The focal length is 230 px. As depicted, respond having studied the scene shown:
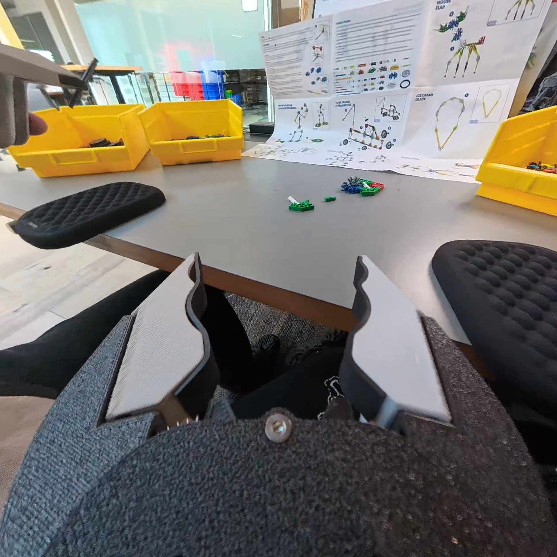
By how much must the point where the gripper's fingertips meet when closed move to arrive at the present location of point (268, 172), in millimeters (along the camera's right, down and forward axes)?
(-21, -210, 343)

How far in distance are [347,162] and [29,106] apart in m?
3.903

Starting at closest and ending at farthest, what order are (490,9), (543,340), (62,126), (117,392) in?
(117,392) < (543,340) < (490,9) < (62,126)

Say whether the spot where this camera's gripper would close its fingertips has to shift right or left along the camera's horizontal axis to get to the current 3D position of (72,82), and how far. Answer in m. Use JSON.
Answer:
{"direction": "left", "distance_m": 0.150}

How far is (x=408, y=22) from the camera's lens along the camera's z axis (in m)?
0.468

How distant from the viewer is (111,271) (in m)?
1.343

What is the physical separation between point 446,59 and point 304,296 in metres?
0.620

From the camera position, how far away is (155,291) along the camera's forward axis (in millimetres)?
100

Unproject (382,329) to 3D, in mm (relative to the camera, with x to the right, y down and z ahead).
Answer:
(37, 18, 82)

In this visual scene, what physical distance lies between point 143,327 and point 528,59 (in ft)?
2.566

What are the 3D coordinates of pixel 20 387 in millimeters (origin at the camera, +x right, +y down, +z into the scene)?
(-235, 99, 213)

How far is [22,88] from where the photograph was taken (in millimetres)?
171

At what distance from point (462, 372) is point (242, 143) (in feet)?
1.962

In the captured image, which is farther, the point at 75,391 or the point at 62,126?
the point at 62,126

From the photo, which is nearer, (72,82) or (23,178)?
(72,82)

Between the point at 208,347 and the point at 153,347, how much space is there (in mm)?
18

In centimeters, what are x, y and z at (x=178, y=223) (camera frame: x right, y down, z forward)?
(-14.1, -7.8, 32.9)

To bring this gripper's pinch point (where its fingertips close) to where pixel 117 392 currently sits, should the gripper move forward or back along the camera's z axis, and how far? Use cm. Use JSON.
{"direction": "back", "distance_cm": 9.0}

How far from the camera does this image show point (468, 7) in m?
0.432

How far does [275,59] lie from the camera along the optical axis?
0.595m

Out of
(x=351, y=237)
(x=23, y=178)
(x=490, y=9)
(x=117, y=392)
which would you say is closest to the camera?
(x=117, y=392)

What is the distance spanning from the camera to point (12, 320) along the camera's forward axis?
1082 millimetres

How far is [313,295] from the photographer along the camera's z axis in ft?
0.700

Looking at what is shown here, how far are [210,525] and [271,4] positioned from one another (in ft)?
15.659

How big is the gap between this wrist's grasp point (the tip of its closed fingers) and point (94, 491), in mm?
127

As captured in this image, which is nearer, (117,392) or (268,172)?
(117,392)

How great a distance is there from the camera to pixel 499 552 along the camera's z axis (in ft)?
0.122
